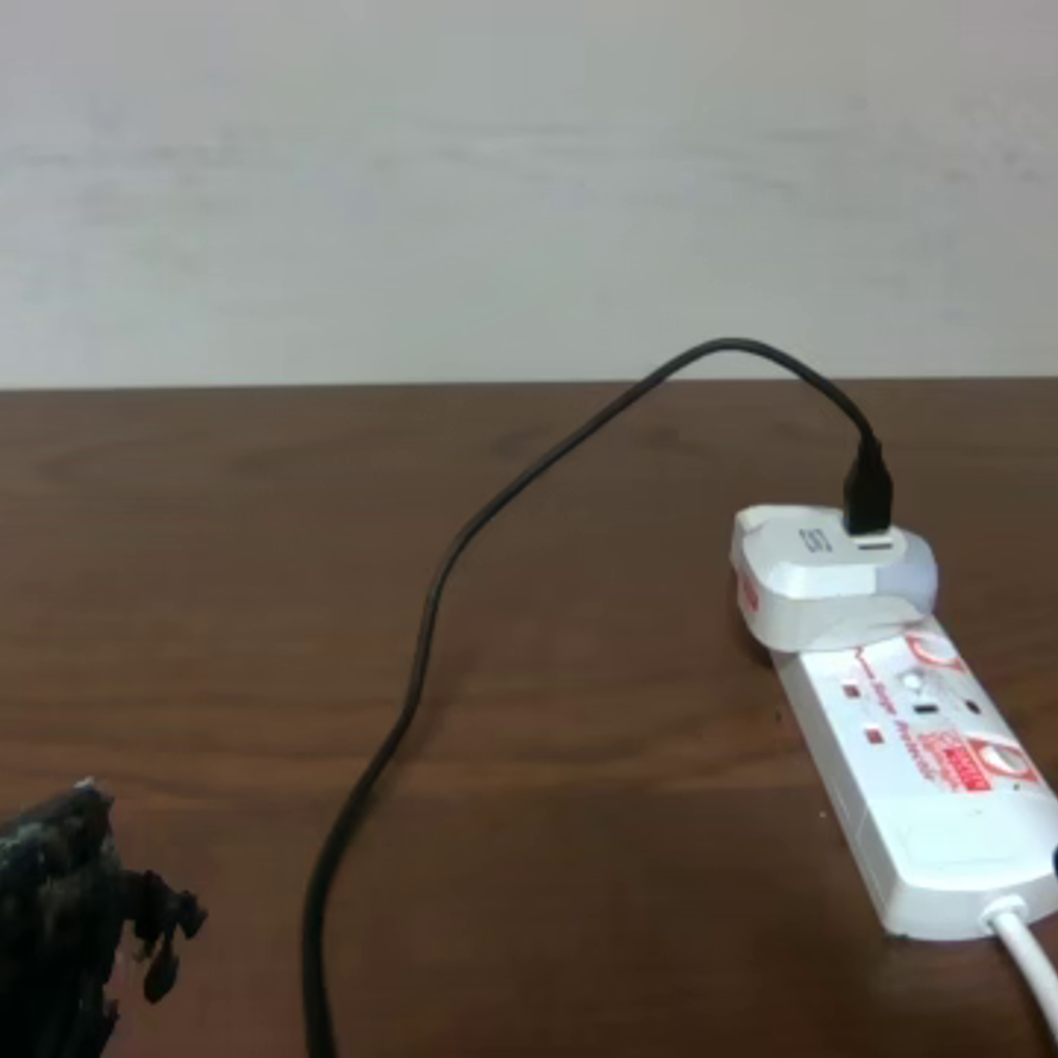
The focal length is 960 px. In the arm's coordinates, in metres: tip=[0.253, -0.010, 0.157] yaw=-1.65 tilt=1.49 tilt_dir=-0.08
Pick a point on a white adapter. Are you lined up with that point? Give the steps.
White adapter: pixel (821, 565)
Where the gripper would land if lowered straight down: below the image
Error right in the image: about 0.085 m
Error up in the image: about 0.226 m
Image right, in the arm's axes = (cos(yaw), sin(yaw)) = (cos(-1.65), sin(-1.65)) = (-0.079, -0.997)
Image up, in the arm's axes = (-sin(yaw), cos(yaw)) = (0.997, -0.079)
Move = error right * image right + error up * image up = 0.085 * (-0.079, -0.997) + 0.226 * (0.997, -0.079) = (0.219, -0.103) m
New position = tip + move = (0.253, -0.010) + (0.219, -0.103) = (0.472, -0.113) m
Distance to move = sqrt(0.219^2 + (-0.103)^2) = 0.242 m
Lined up (within 0.02 m)? 0.242 >= 0.02, so no
